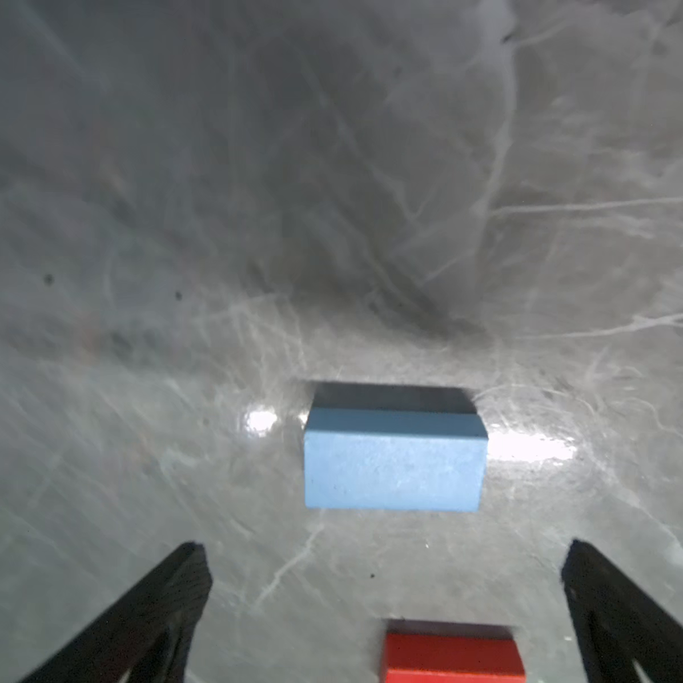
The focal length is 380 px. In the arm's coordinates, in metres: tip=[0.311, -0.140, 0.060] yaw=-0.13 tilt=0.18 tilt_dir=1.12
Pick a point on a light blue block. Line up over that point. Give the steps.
Light blue block: at (382, 460)
Spot straight below the gripper: (392, 477)
Offset right in the image ≈ -0.003 m
Offset up in the image ≈ 0.006 m
Image right, in the arm's axes = (cos(yaw), sin(yaw)) = (cos(-0.13), sin(-0.13)) = (0.992, -0.130)
Image up, in the arm's axes = (-sin(yaw), cos(yaw)) = (0.130, 0.992)
Move = offset right × image right + offset up × image up = -0.003 × (0.992, -0.130) + 0.006 × (0.130, 0.992) = (-0.002, 0.006) m
Target = tip + move = (0.311, -0.140) + (-0.002, 0.006) = (0.309, -0.134) m
Distance to move = √((-0.002)² + 0.006²) = 0.006 m
Lined up to begin with (within 0.02 m)? 0.006 < 0.02, so yes
